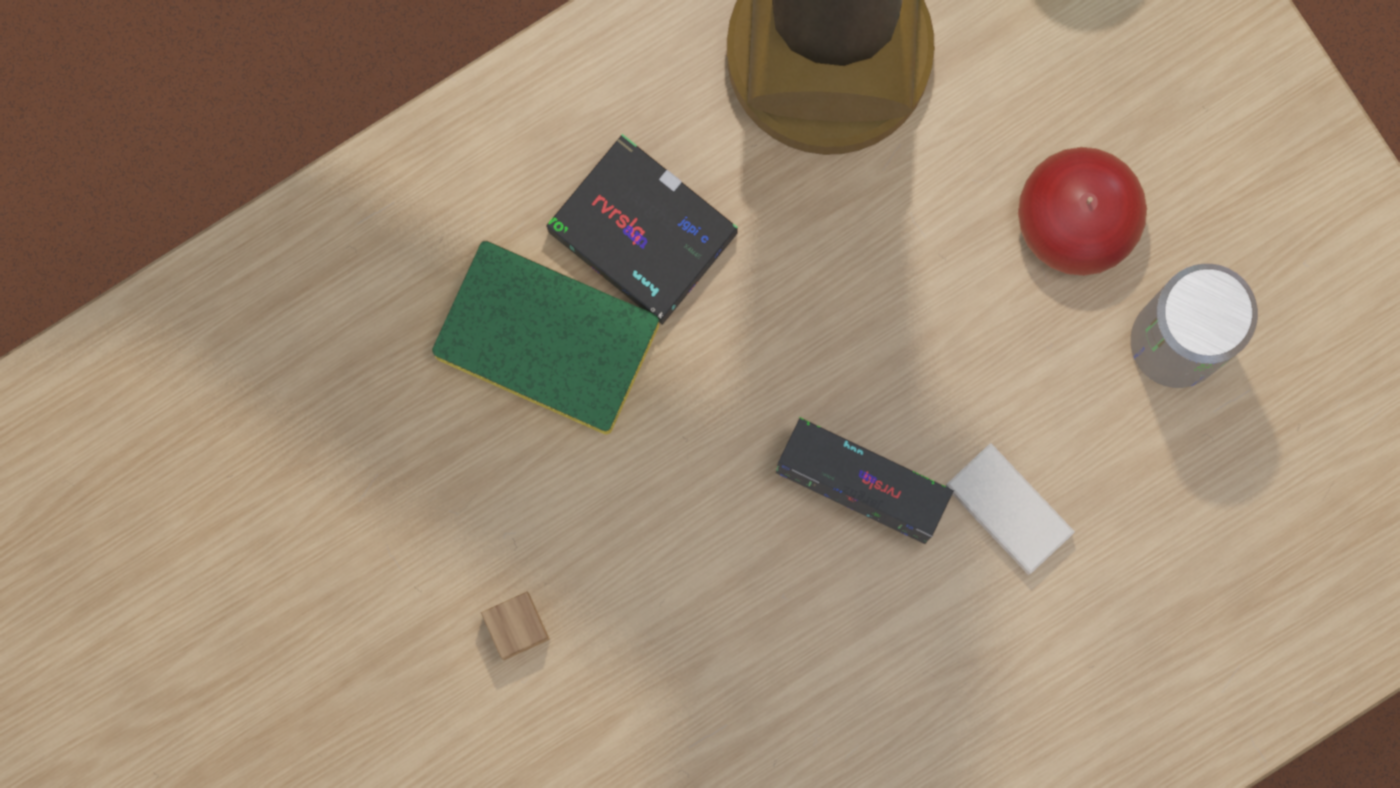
Q: Length of the straight line joining the box at (642, 229) and the block at (1009, 509)?
[A] 0.16 meters [B] 0.26 meters
A: B
Q: So how far away from us is the block at (1009, 509) in this picture?
[A] 0.83 meters [B] 1.31 meters [C] 2.05 meters [D] 3.22 meters
A: C
Q: how far between pixel (836, 472) and the sponge at (545, 337)
[A] 0.38 meters [B] 0.18 meters
A: B
Q: How far away from the viewer does pixel (661, 198) sit?
[A] 0.44 meters [B] 2.06 meters [C] 0.95 meters
A: B
Q: From where this photo was taken, how far away is the sponge at (545, 337)?
[A] 2.05 meters [B] 1.18 meters
A: A
Q: Tell me the distance between the camera and pixel (1266, 119).
[A] 2.09 meters [B] 0.49 meters [C] 0.24 meters [D] 1.01 meters
A: A
Q: Guess how far pixel (574, 206) is from the lens.
[A] 2.06 meters [B] 4.30 meters [C] 1.42 meters [D] 2.98 meters
A: A
